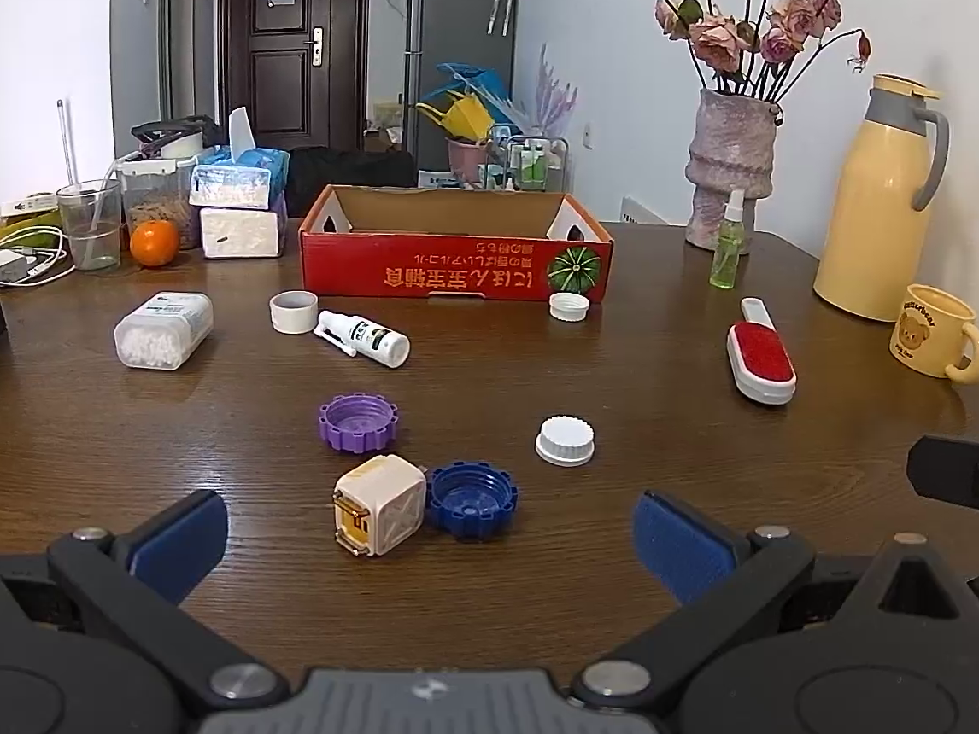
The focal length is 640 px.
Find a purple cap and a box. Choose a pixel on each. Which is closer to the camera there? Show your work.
Purple cap: pixel (357, 422), depth ≈ 44.0 cm
Box: pixel (366, 240), depth ≈ 63.4 cm
Compare the depths: 44.0 < 63.4
Closer: purple cap
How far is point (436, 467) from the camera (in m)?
0.415
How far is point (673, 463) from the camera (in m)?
0.420
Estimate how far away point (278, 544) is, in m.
0.341
